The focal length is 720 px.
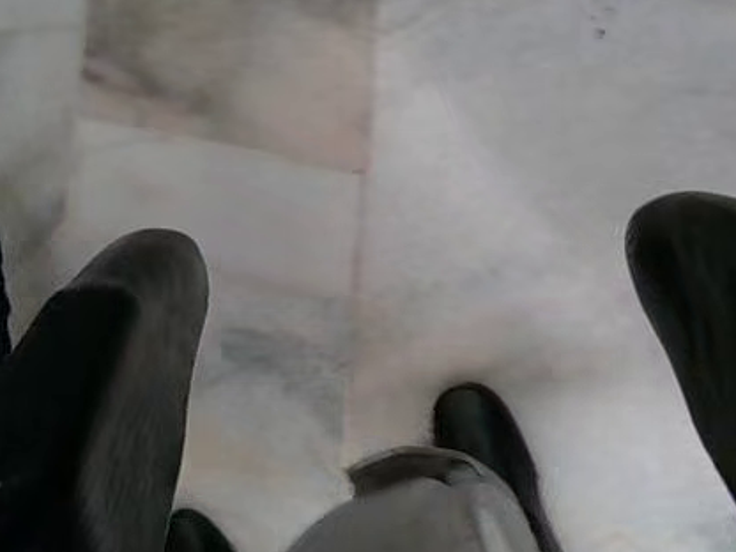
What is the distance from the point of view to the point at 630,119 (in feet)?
1.911

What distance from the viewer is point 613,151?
58.3cm

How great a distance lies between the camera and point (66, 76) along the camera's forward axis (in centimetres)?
69.2

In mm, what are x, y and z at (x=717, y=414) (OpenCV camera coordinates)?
(40, 16, 85)

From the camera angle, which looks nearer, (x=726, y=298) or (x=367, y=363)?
(x=726, y=298)

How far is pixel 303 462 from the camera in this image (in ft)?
2.047

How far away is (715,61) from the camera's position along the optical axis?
22.61 inches

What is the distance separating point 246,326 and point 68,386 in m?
0.585

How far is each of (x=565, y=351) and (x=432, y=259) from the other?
0.424 feet

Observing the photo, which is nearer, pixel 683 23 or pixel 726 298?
pixel 726 298

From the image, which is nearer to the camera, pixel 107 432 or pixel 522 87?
pixel 107 432

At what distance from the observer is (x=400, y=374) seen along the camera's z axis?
611 mm

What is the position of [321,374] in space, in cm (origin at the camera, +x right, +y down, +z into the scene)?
(-4.1, 8.5, 62.5)

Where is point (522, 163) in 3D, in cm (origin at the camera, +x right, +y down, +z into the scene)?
(12.6, -9.2, 59.5)

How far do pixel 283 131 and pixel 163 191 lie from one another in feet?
0.414

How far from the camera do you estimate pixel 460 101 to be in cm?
60.6

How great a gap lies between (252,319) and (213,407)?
0.087m

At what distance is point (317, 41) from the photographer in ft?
2.073

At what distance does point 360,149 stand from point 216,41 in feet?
0.563

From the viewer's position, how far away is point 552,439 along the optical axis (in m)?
0.587

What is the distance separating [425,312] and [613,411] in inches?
6.54
